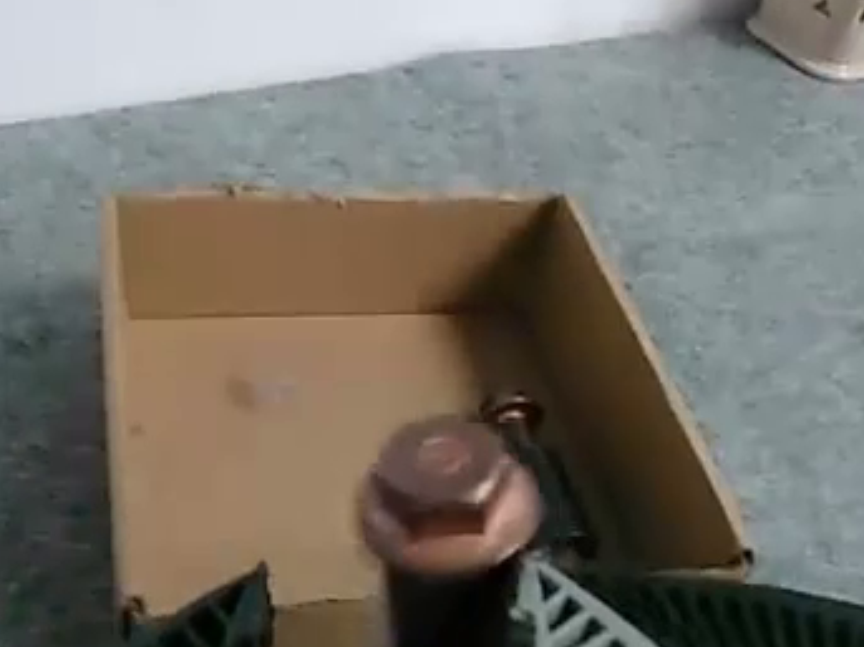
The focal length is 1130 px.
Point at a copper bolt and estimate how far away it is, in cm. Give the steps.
Position in the image: (452, 509)
Edges: (361, 495), (537, 495)
Size in pixels = 537 - 361 = 176 px
Real size ≈ 2.0 cm
Distance = focal length * real size / size in pixels = 1130 * 2.0 / 176 = 12.8 cm
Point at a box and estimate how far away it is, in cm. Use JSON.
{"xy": [278, 328], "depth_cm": 38.5}
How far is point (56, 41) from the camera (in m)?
0.45
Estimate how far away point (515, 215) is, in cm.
37.8
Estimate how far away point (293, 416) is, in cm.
35.6
